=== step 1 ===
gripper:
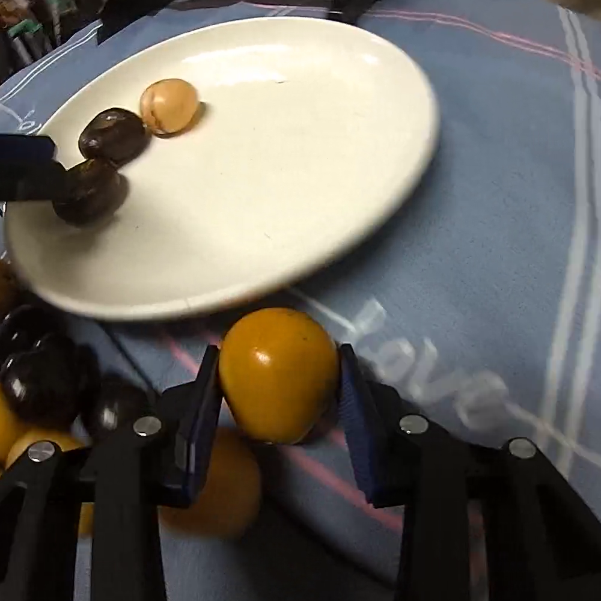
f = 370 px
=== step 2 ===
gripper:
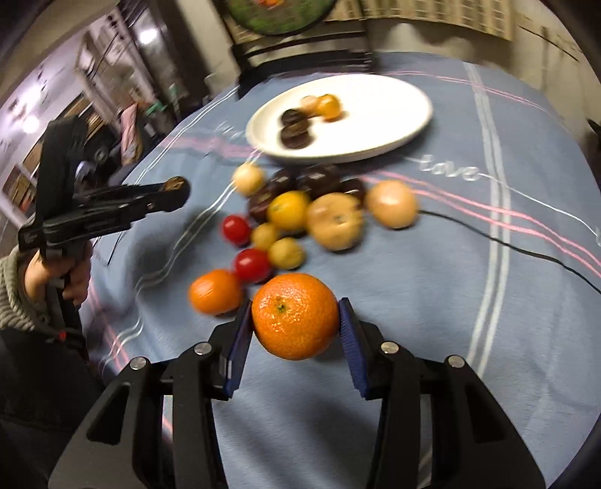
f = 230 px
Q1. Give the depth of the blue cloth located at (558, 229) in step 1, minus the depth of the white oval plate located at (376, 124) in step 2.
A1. -0.128 meters

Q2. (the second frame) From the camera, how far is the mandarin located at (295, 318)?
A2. 0.098 meters

